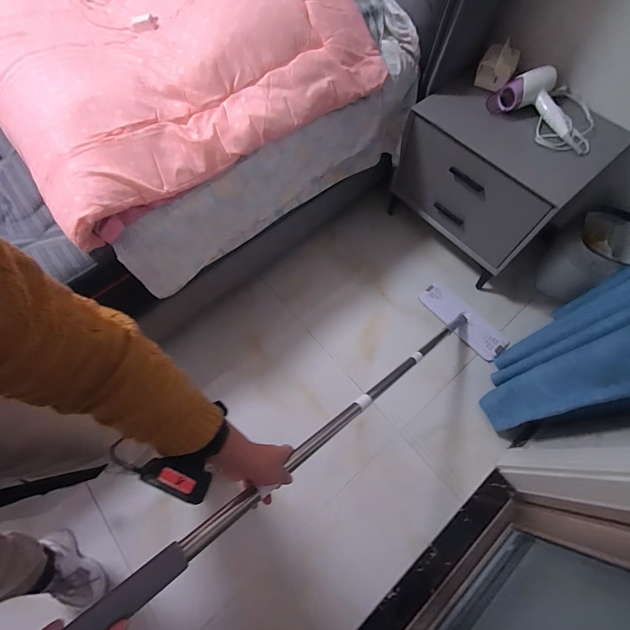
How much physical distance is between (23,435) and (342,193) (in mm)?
975

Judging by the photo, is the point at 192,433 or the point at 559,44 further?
the point at 559,44

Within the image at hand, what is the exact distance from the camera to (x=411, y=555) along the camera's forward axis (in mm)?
870

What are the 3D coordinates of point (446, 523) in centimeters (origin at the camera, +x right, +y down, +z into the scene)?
(36.5, 57.6, 90.3)

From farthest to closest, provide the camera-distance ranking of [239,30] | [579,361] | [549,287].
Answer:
1. [549,287]
2. [239,30]
3. [579,361]

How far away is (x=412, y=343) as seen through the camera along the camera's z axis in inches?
47.22

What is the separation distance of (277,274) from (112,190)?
603 millimetres

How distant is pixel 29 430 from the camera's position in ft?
1.483

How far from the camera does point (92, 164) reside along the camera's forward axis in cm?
64.5

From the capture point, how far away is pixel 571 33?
802 millimetres

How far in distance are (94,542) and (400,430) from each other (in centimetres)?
88.8

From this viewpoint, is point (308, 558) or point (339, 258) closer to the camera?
point (308, 558)

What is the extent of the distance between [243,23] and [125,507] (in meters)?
1.269

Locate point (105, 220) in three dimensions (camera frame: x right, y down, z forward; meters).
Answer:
(-0.412, -0.187, 0.656)

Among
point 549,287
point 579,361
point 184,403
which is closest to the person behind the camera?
point 184,403

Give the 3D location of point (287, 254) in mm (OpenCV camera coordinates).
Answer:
(-95, -216, 1166)

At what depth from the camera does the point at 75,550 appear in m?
0.857

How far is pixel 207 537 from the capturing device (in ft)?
1.308

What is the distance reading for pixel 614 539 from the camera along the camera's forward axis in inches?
22.47

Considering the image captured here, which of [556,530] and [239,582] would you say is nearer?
[556,530]

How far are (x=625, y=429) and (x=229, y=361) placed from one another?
107.3 centimetres

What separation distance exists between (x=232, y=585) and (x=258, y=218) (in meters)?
0.973

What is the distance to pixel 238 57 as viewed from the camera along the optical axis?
2.405ft
